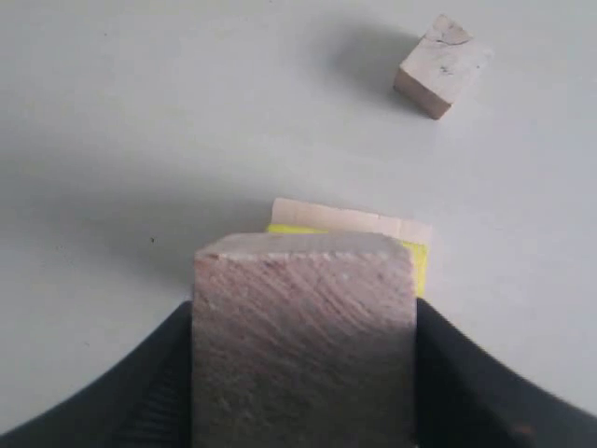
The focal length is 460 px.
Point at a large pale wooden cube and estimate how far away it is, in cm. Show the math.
Position in the image: (305, 319)
Edges: (193, 340), (413, 340)
Size in the image = 413 − 193 = 220 px
True size ≈ 4.5 cm
Distance = focal length × true size ÷ size in the image = 460 × 4.5 ÷ 220 = 9.4 cm
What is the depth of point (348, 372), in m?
0.082
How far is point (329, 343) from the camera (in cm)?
9.2
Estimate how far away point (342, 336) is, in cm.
9.3
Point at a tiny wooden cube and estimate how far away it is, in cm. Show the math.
Position in the image: (446, 61)
Edges: (415, 47), (464, 87)
Size in the image = √((464 − 415)² + (87 − 47)²) = 63 px
True size ≈ 3.7 cm
Distance = focal length × true size ÷ size in the image = 460 × 3.7 ÷ 63 = 27.0 cm
